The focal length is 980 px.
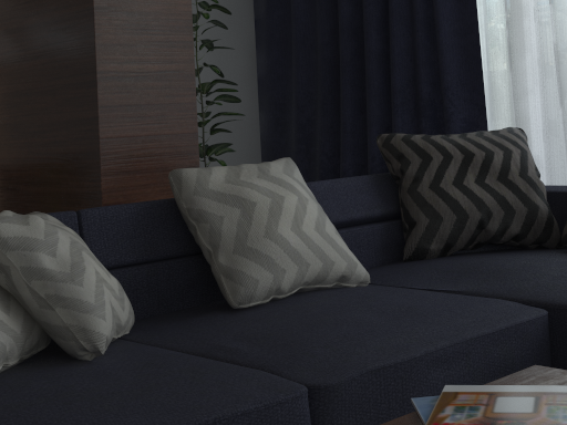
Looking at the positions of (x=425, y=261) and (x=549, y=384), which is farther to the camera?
(x=425, y=261)

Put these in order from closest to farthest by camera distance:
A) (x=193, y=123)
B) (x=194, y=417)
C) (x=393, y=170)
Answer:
(x=194, y=417), (x=393, y=170), (x=193, y=123)

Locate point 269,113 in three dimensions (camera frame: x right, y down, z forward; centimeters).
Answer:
(-8, -56, 553)

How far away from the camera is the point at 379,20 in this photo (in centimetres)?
482

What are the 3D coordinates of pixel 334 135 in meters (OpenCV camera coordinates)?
(0.27, -0.41, 5.20)

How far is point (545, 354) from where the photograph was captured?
250 centimetres

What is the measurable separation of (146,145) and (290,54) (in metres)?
1.70

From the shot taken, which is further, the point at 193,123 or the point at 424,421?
the point at 193,123

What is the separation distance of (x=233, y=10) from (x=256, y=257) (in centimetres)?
304

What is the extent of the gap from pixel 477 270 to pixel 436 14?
1.89 meters

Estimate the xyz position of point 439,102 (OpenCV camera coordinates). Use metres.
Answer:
(0.75, -0.52, 4.67)

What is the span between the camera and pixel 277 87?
548 centimetres

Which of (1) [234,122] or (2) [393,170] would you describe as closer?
(2) [393,170]

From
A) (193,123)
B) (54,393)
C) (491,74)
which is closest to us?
(54,393)

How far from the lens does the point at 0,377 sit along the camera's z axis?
2123 mm

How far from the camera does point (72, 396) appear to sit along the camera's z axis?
195 centimetres

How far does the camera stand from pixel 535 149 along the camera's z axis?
14.2ft

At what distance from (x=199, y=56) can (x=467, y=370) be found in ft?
11.1

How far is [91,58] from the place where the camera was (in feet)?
12.4

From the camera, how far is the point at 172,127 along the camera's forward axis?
4.00 meters

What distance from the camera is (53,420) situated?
181 centimetres

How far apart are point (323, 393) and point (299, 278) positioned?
0.76m

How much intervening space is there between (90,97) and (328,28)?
1.70m
